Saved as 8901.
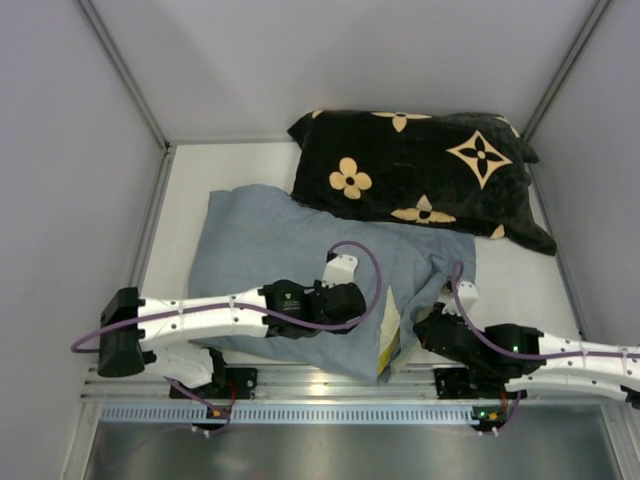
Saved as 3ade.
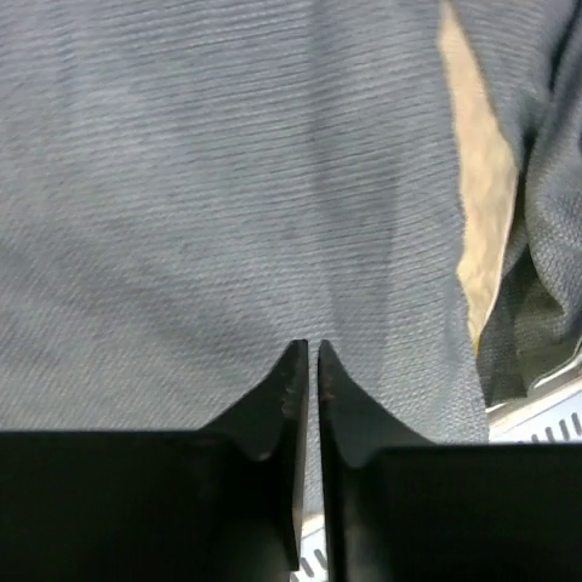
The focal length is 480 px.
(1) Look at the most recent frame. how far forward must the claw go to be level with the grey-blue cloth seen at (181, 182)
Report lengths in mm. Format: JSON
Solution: {"estimate_mm": 58}
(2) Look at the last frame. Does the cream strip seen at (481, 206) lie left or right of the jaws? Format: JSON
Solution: {"estimate": "right"}
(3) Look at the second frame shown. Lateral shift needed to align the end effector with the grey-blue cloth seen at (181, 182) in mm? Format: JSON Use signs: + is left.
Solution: {"left_mm": 47}
